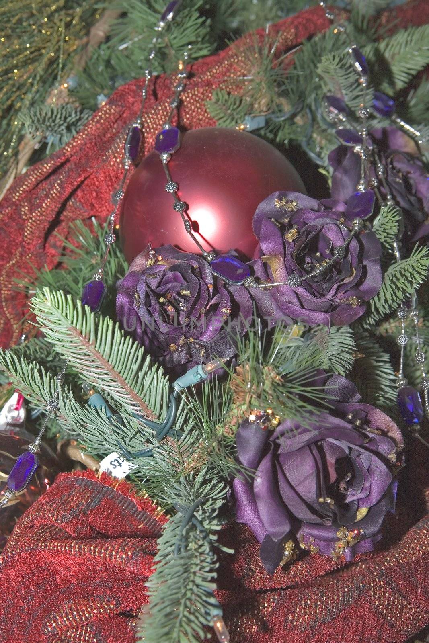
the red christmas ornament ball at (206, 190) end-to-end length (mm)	112
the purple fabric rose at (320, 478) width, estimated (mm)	88
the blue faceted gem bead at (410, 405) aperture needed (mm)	13
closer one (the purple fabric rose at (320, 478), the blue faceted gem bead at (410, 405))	purple fabric rose
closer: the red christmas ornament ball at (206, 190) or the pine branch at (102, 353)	pine branch
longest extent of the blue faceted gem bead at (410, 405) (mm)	23
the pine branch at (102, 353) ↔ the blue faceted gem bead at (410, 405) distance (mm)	192
